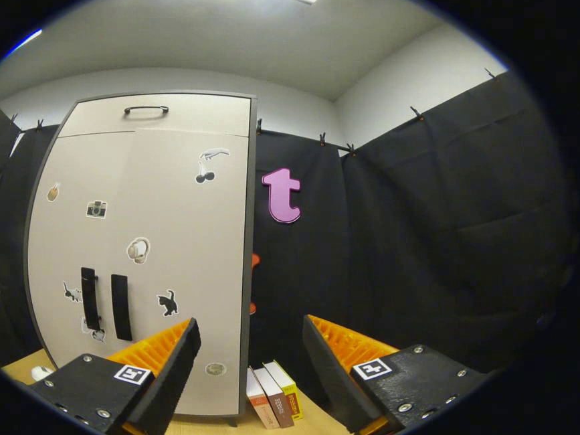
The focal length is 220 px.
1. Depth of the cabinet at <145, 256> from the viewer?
12.6 in
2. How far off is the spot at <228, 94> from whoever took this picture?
18.8 in
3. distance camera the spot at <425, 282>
27.4 in
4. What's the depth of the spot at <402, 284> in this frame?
30.9 in
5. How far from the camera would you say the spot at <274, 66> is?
61.2 in
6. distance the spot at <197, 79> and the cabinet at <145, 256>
75.8 in
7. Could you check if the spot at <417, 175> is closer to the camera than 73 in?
Yep
